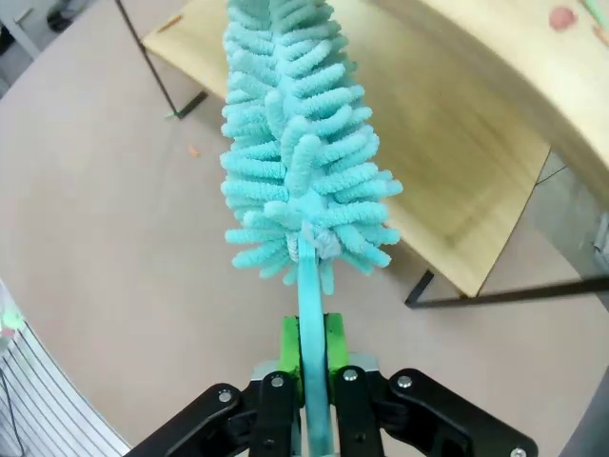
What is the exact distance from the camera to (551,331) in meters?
0.395

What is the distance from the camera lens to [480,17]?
81 millimetres

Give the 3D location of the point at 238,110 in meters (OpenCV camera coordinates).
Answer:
(-0.030, -0.055, 0.145)

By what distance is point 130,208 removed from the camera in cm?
41.8

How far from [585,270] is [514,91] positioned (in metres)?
1.813

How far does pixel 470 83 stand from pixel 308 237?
0.267 meters

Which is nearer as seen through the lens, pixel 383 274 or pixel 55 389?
pixel 383 274

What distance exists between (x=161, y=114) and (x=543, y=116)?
482 millimetres

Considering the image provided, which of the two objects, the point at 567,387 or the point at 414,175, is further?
the point at 567,387

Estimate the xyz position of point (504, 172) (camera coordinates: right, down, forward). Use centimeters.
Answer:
(17.8, -5.5, 26.7)

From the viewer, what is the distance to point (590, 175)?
82 millimetres

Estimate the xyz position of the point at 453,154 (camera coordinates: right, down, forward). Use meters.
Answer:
(0.126, -0.068, 0.269)

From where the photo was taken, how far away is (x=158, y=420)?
14.26 inches

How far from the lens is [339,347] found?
0.116 m

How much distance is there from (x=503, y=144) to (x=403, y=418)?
0.277 metres

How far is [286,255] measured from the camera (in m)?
0.149

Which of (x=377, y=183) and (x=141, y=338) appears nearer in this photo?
(x=377, y=183)

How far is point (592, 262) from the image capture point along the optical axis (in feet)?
4.285

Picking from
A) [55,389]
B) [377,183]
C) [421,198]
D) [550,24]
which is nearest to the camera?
[550,24]

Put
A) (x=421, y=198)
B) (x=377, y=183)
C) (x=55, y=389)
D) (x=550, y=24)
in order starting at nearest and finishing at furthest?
(x=550, y=24)
(x=377, y=183)
(x=421, y=198)
(x=55, y=389)

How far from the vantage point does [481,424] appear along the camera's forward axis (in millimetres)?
73

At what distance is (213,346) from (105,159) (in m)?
0.307

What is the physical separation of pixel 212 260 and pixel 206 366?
0.129 metres
